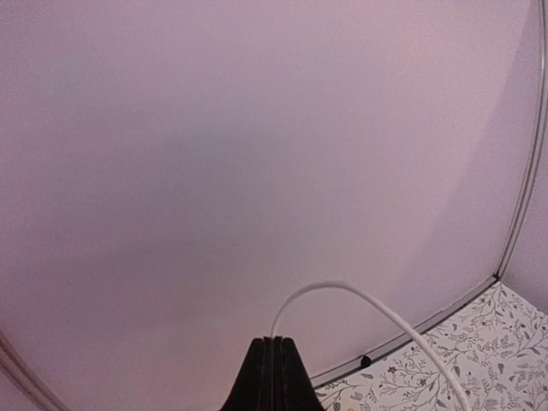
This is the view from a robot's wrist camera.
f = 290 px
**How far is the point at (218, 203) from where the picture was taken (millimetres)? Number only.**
317

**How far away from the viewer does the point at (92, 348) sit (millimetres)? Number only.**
325

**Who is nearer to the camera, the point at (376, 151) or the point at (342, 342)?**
point at (376, 151)

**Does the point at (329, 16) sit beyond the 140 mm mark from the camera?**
yep

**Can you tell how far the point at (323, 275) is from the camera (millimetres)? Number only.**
419

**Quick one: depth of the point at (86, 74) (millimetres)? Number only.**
217

